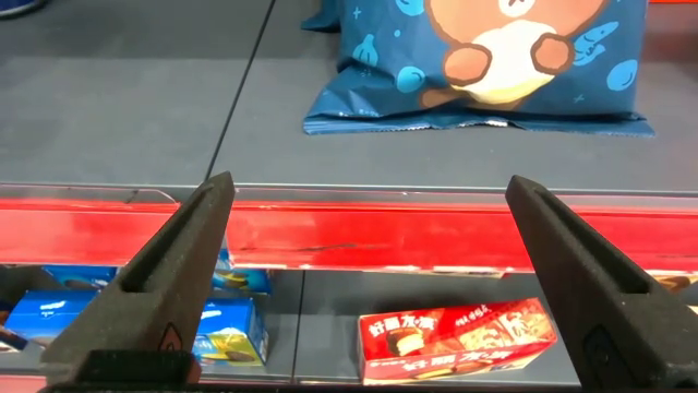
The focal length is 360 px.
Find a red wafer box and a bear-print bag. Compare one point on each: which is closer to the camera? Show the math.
Red wafer box: pixel (440, 343), depth ≈ 42.9 cm
Bear-print bag: pixel (454, 63), depth ≈ 18.1 cm
Compare the depths: 18.1 < 42.9
Closer to the camera: bear-print bag
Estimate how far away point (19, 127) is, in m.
0.229
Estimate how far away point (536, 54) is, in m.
0.177
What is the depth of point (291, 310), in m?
0.569
